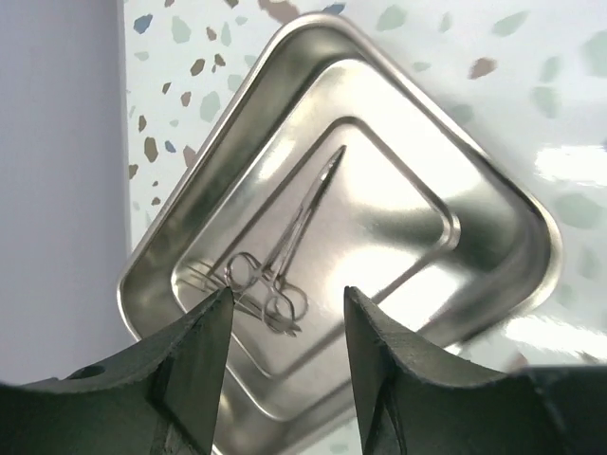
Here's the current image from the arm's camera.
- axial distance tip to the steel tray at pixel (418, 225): 5.2 cm
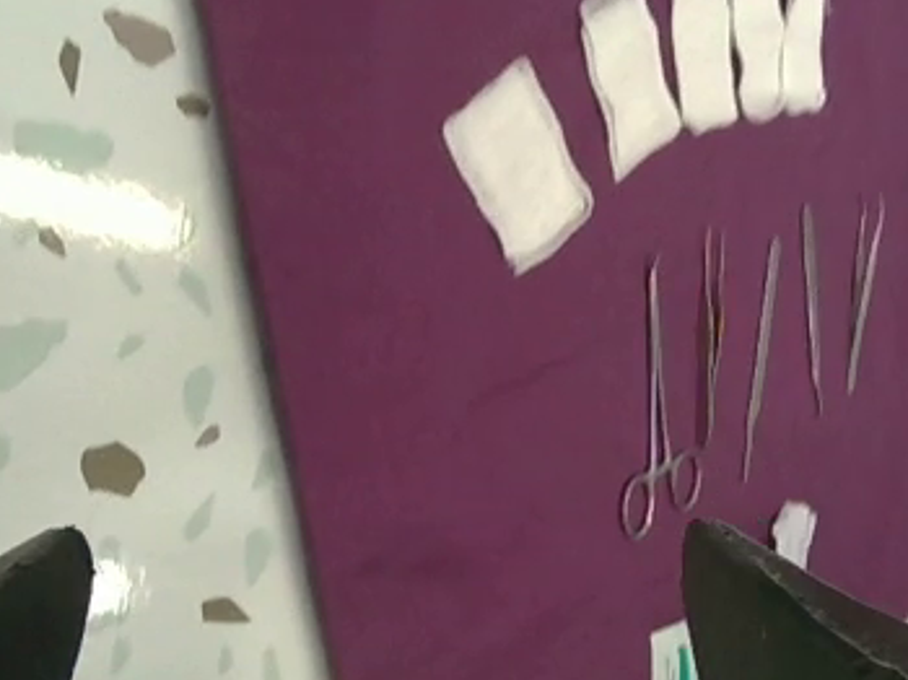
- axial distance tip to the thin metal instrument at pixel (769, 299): 29.3 cm
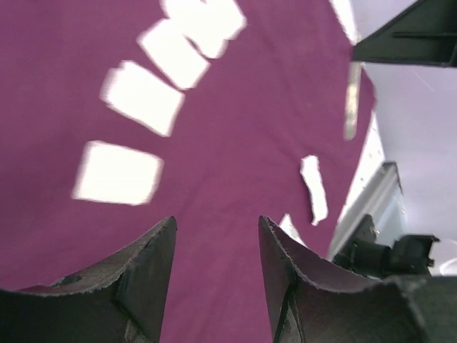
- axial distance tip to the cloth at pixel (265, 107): 24.7 cm
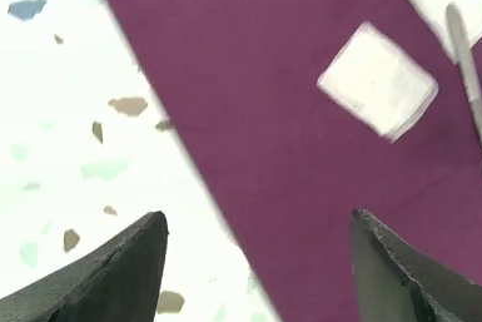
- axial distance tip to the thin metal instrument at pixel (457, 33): 19.1 cm
